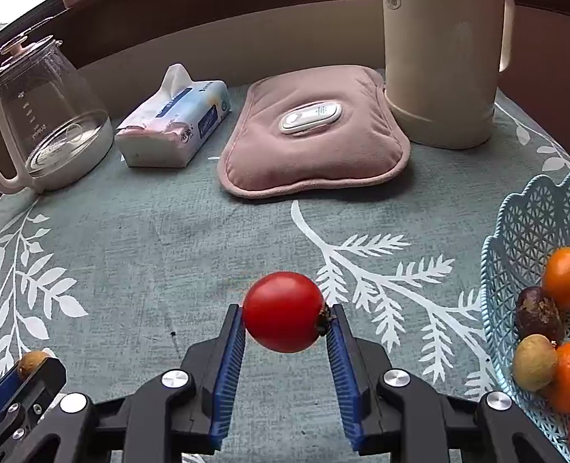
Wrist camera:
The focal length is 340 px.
For this image, determine the depth of the spot at pixel (456,323). Give it in cm.

18.2

What depth would a depth sensor at the camera report for the spot at pixel (471,165) in cm?

27.6

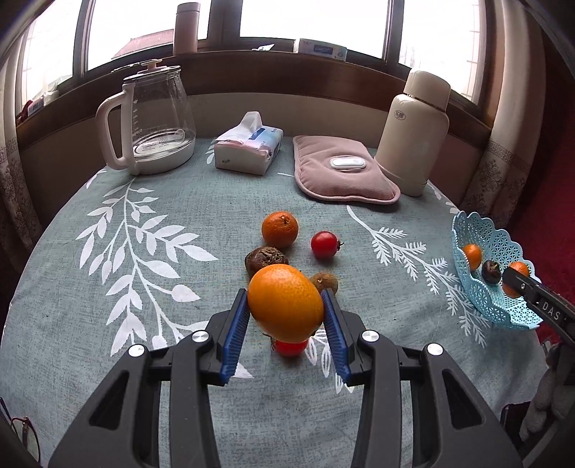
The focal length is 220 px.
For this image, determine the depth of the spot at pixel (467,179). Give it in cm.

70.9

What depth would a depth sensor at the camera report for the spot at pixel (437,284) in cm?

22.2

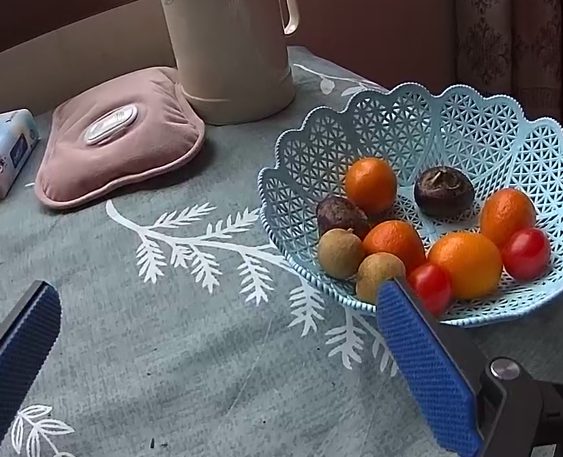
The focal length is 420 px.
For this image, determine the depth of the spot at pixel (23,30). Give it in cm.

47.3

What depth would a depth sensor at the camera report for the spot at pixel (118,349) in cm?

23.1

